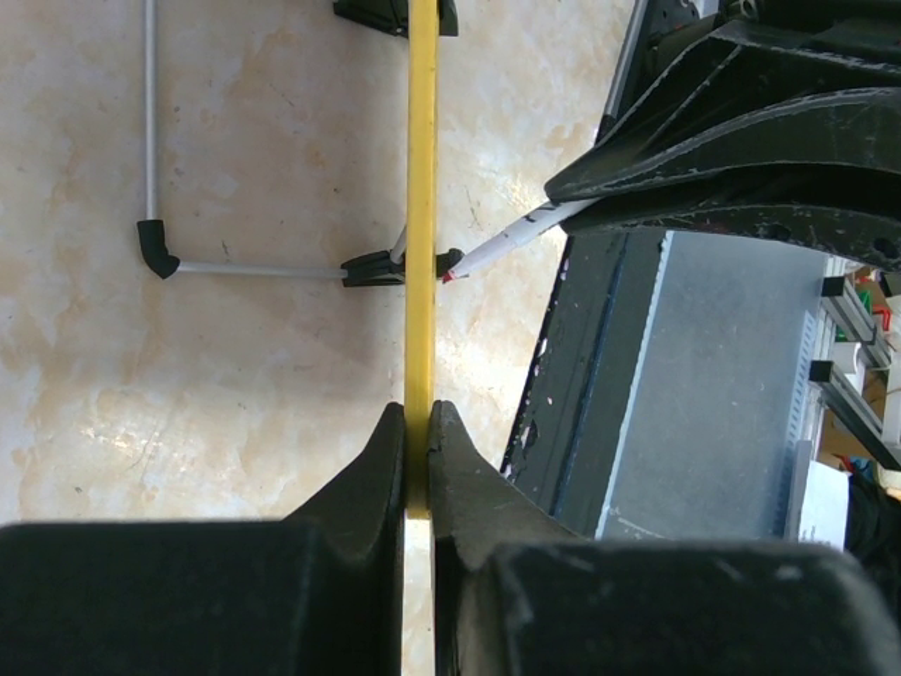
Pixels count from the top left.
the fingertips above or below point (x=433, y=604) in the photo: above
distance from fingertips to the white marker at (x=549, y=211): 124 mm
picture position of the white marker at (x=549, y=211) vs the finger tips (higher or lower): higher
